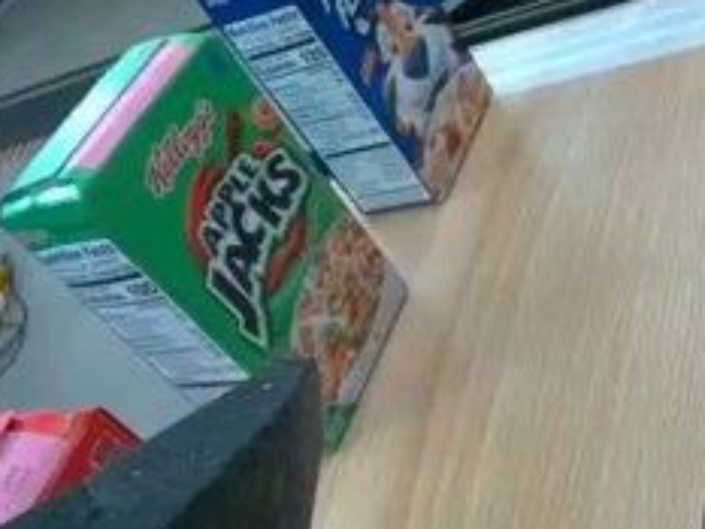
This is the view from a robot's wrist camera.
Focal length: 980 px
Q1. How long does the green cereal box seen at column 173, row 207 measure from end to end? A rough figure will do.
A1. It's about 0.13m long.

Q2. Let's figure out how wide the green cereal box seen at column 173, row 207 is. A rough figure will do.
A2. About 0.08m across.

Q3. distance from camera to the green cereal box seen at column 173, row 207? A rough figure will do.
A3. It's 0.28m away.

